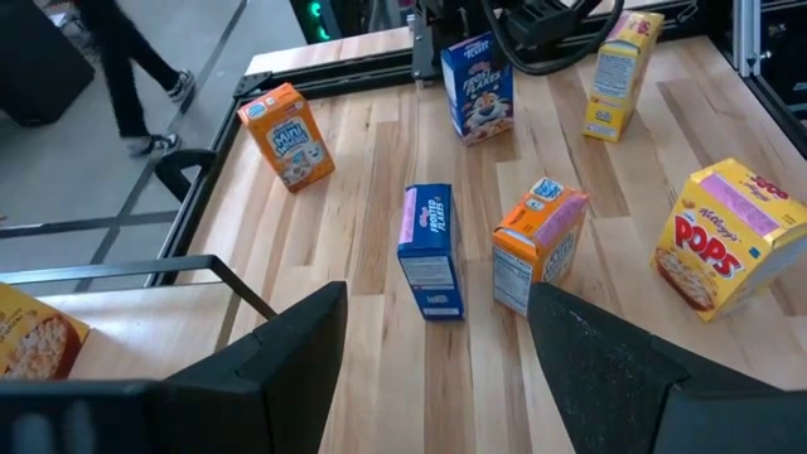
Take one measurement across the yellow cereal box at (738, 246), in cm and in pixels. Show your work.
True size: about 9.4 cm
Edge pixels: (684, 188), (771, 281)
Size in the image = sqrt((771 - 684)^2 + (281 - 188)^2) = 127 px
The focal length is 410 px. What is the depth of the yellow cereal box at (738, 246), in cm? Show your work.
Depth = focal length * true size / size in the image = 410 * 9.4 / 127 = 30.3 cm
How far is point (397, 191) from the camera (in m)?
0.527
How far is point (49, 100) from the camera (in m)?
2.835
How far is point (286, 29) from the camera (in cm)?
297.6
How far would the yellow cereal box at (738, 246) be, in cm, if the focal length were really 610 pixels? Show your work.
Depth = focal length * true size / size in the image = 610 * 9.4 / 127 = 45.1 cm
